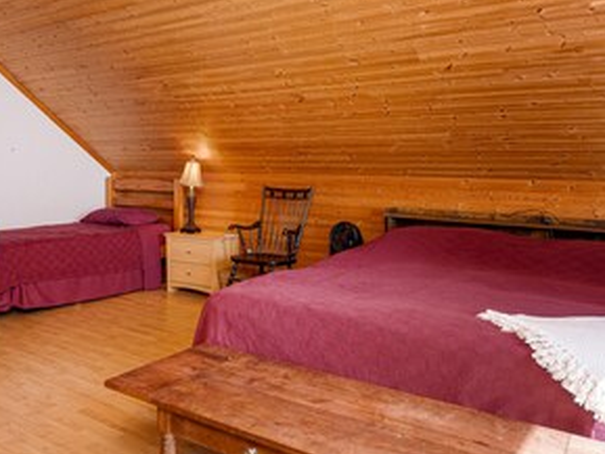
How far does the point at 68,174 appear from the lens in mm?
5928

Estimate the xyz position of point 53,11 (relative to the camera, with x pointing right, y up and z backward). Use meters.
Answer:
(-1.81, 1.56, -4.07)

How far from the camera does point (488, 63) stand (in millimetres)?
3383

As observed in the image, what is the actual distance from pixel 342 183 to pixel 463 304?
2.36m

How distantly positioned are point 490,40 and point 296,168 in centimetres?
215

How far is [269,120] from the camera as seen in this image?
4.58 metres

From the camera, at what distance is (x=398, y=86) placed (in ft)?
12.4

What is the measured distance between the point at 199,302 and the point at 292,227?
3.31 feet

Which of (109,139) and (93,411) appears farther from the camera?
(109,139)

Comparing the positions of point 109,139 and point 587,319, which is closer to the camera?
point 587,319

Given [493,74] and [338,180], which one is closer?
[493,74]

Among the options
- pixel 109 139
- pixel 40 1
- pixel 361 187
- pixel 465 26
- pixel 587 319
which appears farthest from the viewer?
pixel 109 139

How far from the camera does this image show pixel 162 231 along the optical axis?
5.62 metres

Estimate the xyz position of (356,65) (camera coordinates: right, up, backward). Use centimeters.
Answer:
(32, 100, -371)

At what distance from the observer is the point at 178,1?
3597 mm

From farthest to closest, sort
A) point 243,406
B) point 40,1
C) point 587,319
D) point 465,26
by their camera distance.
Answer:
point 40,1, point 465,26, point 587,319, point 243,406

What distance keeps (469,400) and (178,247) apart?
3.50m

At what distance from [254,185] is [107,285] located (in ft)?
5.07

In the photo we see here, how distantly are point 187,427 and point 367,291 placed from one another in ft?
3.84

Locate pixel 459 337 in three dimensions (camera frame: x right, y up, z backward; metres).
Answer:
(0.55, -0.39, -2.32)

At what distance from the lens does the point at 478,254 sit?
3.78 m

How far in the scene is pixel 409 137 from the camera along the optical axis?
13.8ft

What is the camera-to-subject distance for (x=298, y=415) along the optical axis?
1.92 m
